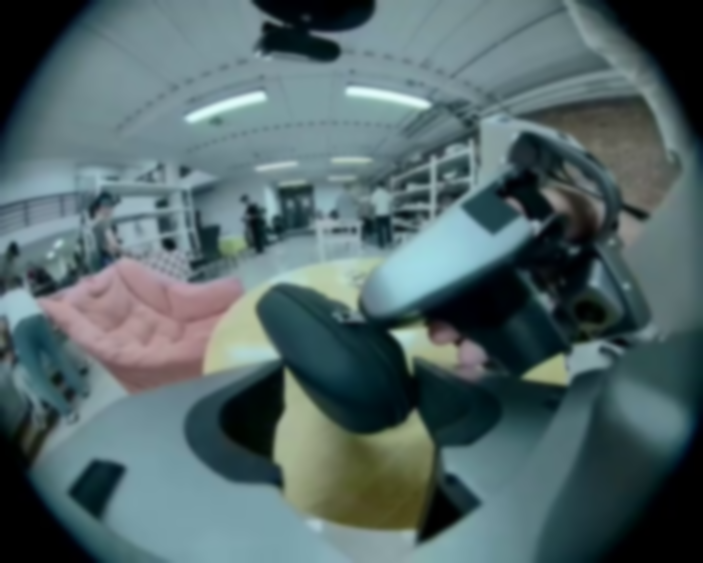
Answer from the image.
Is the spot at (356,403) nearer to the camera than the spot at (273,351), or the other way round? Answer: spot at (356,403)
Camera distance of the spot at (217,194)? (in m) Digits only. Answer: 4.37
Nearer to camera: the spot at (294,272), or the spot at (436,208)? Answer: spot at (294,272)
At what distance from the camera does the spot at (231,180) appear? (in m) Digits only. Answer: 4.34
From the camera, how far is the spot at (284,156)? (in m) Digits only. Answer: 4.08
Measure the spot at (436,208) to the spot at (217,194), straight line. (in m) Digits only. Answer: 6.54
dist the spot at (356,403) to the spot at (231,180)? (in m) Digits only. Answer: 6.70
